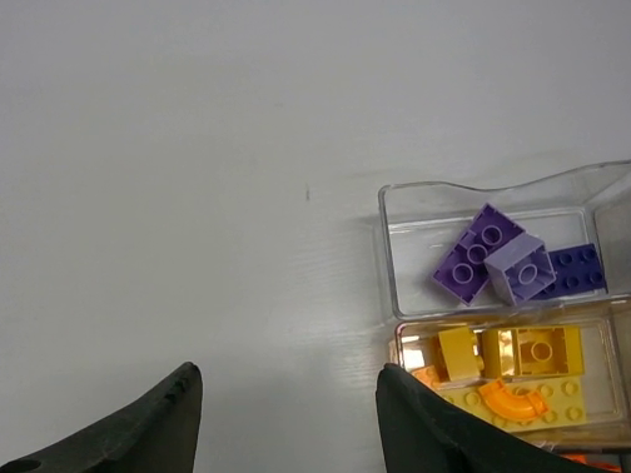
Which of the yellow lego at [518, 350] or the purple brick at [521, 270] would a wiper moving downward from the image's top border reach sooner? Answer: The purple brick
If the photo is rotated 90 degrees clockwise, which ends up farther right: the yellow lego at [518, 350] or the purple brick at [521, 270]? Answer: The purple brick
